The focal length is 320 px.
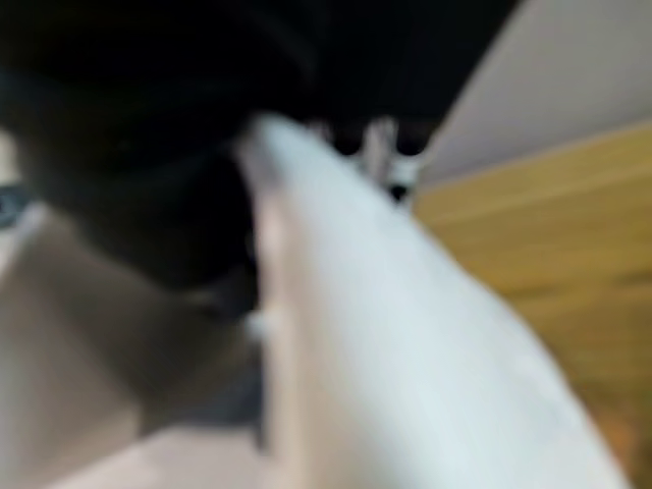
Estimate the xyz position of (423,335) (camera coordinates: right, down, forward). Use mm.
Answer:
(21, 14, 61)

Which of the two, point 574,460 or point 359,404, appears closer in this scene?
point 359,404

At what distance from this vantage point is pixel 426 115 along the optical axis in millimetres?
73

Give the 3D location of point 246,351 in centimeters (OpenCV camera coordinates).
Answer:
(-2.7, 3.9, 13.5)

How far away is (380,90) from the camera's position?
0.066m

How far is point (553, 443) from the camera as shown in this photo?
8.4cm

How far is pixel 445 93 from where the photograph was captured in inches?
2.72

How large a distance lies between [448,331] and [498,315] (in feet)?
0.128

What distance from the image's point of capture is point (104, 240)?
7.0 cm

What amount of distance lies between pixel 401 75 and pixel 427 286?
4.3 centimetres

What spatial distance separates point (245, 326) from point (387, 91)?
0.340 feet

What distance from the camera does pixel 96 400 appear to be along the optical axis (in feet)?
0.351

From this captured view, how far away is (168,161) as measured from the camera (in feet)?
0.191

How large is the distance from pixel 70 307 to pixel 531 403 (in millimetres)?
140

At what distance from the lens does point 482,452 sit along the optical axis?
65 millimetres

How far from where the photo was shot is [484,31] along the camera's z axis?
5.9 cm

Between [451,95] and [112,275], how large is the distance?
11.3 cm

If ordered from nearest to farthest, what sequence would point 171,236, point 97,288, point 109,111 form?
point 109,111 → point 171,236 → point 97,288

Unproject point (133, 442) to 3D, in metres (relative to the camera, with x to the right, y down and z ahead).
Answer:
(-0.061, 0.064, 0.112)

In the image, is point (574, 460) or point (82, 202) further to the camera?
point (574, 460)

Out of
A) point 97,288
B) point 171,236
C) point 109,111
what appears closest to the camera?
point 109,111

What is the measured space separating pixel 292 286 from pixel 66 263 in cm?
9.0

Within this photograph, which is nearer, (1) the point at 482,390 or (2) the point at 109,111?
(2) the point at 109,111
